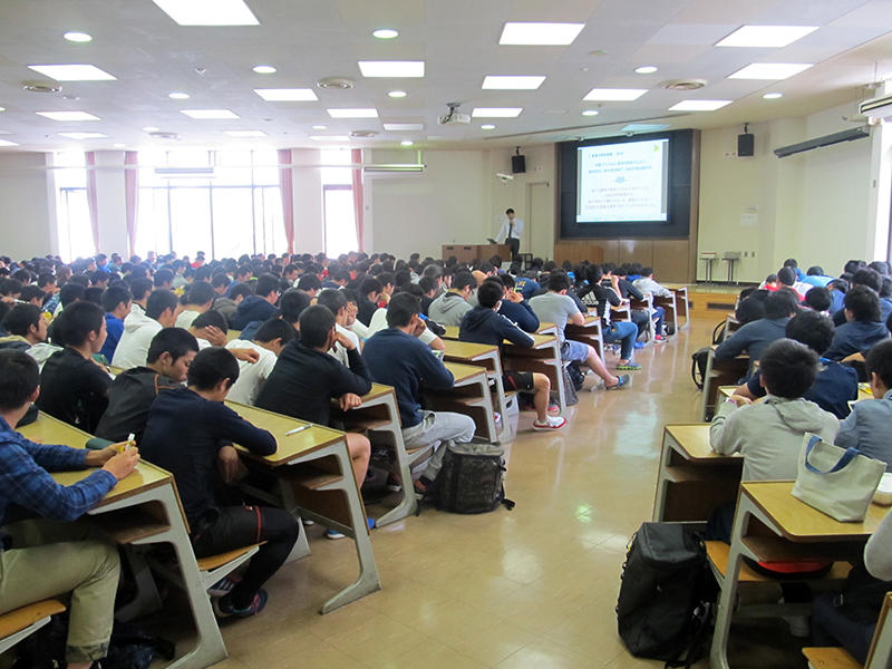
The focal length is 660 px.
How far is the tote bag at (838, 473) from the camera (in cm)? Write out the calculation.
Endpoints: (799, 455), (877, 489)
Actual size ≈ 24.4 cm
Size in pixels = √((877 - 799)² + (489 - 455)²) = 85 px
Distance = focal length · actual size / size in pixels = 660 · 24.4 / 85 = 189.5 cm
